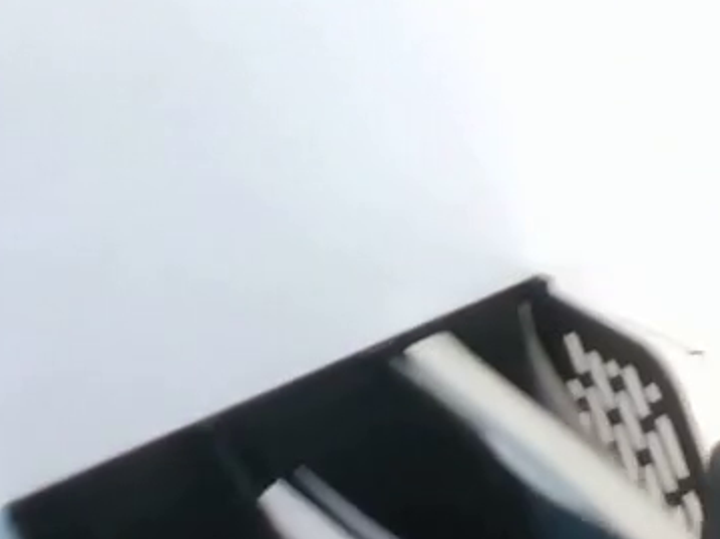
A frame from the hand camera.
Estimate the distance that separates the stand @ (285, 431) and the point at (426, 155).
Approximately 5.5 inches

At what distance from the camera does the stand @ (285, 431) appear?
Approximately 20.9 inches

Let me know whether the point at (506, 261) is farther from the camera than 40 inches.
No

